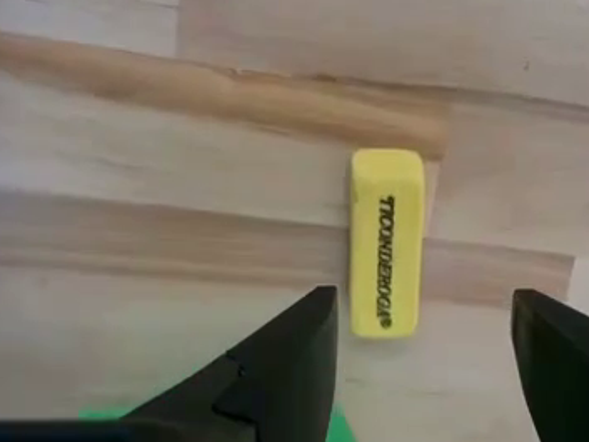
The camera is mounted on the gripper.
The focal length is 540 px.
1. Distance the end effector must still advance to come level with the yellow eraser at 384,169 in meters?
0.062 metres
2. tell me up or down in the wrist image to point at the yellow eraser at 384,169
up
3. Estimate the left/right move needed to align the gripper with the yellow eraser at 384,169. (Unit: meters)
left: 0.008 metres
